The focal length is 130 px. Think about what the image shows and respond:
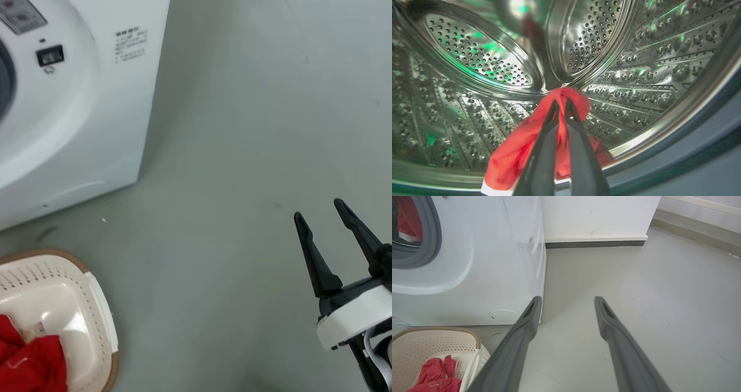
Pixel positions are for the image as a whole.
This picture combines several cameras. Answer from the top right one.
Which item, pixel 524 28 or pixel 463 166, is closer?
pixel 463 166

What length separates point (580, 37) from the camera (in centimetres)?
35.5

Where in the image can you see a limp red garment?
[514, 158]

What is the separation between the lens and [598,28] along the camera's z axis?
0.345 metres

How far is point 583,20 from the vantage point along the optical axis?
0.332m

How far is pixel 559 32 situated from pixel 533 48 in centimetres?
7.9

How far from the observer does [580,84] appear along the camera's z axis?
1.346ft

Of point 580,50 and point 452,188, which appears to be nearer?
point 452,188

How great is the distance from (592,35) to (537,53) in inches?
6.04

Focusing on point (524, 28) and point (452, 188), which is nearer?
point (452, 188)

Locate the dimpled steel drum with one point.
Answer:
(482, 63)

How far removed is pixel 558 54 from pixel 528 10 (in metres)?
0.125

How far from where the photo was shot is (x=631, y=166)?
0.479ft

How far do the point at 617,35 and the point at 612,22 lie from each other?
0.035 m

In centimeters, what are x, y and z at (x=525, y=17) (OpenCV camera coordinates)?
(-9.3, -17.8, 30.5)

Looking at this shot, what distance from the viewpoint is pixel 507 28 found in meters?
0.319

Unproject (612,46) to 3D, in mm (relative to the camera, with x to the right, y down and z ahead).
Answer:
(127, -130, 358)

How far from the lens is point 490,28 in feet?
1.021

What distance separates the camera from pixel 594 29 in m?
0.346
